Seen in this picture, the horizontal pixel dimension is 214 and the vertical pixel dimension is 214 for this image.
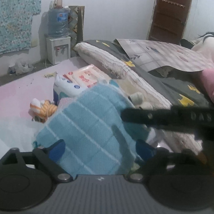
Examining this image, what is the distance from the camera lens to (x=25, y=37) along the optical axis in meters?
1.138

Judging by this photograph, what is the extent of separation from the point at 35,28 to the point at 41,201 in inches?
70.44

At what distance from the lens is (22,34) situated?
1082 mm

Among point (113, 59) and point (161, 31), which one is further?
point (161, 31)

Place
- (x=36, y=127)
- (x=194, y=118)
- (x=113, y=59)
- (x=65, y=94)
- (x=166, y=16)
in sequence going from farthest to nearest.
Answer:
(x=166, y=16), (x=113, y=59), (x=65, y=94), (x=36, y=127), (x=194, y=118)

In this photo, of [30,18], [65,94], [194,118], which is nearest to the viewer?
[194,118]

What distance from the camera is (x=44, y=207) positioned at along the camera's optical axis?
0.105 ft

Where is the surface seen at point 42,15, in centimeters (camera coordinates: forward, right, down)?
(108.8, -80.0, -119.2)

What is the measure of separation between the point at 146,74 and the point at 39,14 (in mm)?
1591

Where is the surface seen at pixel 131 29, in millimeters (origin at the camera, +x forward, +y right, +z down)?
(2071, 508, -1551)

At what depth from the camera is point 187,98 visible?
0.409 metres

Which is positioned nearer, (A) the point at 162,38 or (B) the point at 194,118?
(B) the point at 194,118

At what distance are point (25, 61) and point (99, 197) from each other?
186.3 cm

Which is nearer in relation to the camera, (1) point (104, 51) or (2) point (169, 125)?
(2) point (169, 125)

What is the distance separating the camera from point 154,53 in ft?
1.722

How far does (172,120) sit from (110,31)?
2184 millimetres

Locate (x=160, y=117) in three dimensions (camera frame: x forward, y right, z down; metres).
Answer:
(0.128, 0.060, 0.011)

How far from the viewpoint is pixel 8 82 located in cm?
114.7

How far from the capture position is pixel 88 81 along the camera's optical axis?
35.8cm

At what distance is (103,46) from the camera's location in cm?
50.2

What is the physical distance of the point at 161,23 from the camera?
6.578 ft

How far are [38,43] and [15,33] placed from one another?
37.6cm

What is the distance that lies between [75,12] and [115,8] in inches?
30.28
